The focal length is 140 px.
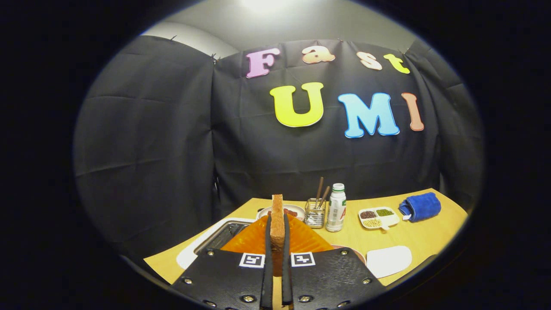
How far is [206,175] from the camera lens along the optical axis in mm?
898

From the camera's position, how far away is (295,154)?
0.815 metres

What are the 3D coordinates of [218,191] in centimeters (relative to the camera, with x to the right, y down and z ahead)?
(-48.0, 27.5, 100.2)

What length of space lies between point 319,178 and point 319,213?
1.089 feet

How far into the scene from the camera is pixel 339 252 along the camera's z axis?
0.062 m

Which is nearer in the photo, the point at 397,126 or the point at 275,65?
the point at 397,126

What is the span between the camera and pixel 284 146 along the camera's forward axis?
2.717 feet

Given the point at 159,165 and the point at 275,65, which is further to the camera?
the point at 275,65

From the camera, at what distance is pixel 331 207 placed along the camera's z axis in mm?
432

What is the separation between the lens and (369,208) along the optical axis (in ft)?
1.705

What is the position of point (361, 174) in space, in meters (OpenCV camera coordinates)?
(0.482, 0.094, 0.726)

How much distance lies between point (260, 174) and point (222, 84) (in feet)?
2.800

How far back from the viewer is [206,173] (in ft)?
2.950

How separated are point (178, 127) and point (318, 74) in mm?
972

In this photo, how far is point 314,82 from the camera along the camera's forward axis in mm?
752

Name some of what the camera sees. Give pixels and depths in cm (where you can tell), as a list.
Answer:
- blue cloth [421, 206]
- orange mat [305, 239]: 8.9 cm
- white tray [215, 237]: 23.3 cm
- table [426, 237]
- plate [293, 208]: 64.6 cm
- bottle [336, 207]: 41.8 cm

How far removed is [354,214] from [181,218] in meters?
0.951

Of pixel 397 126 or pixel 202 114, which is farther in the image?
pixel 202 114
